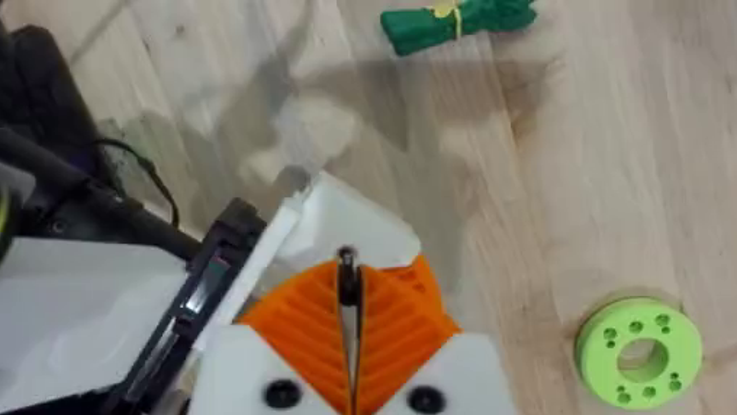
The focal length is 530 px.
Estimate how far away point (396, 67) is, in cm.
36.9
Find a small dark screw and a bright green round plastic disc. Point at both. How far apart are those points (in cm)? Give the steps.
Small dark screw: pixel (425, 398), depth ≈ 12.7 cm
Bright green round plastic disc: pixel (637, 385), depth ≈ 40.6 cm
Offset in the image plane ≈ 21.6 cm
Depth offset = 40.6 − 12.7 = 27.9 cm
Total distance = √(offset in the image plane² + depth offset²) = √(21.6² + 27.9²) = 35.3 cm
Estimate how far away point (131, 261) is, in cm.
18.9
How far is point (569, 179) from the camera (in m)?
0.385
